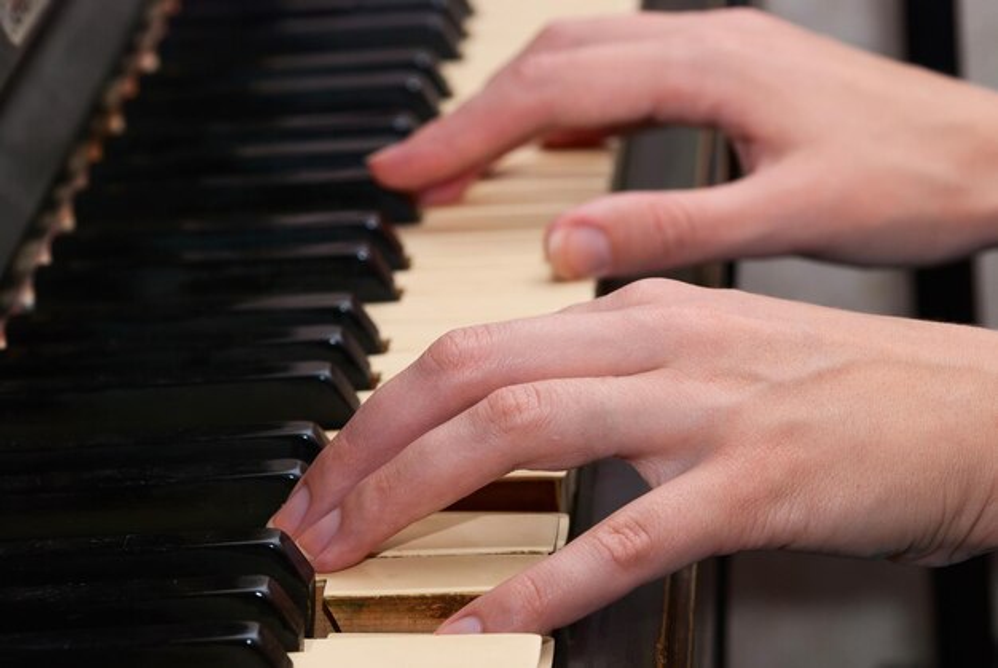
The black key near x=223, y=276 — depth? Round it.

Its depth is about 26in.

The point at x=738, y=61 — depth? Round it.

Its depth is about 28in.

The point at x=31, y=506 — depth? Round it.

Its depth is about 22in.

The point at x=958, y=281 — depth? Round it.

Its depth is about 28in.

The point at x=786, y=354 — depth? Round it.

Its depth is about 22in.

